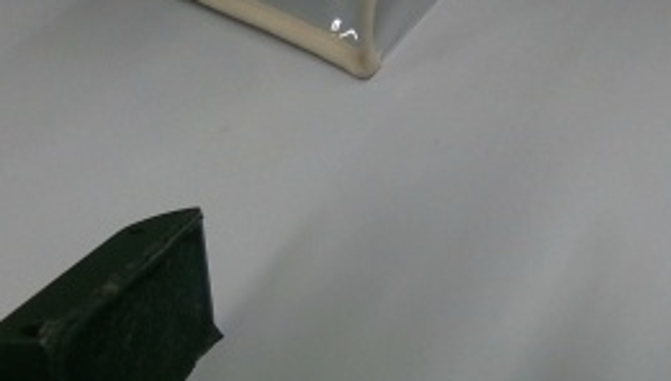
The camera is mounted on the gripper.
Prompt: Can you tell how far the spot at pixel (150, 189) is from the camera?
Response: 21.4 cm

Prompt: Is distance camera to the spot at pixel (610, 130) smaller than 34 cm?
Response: yep

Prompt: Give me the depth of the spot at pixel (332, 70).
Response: 23.5 cm

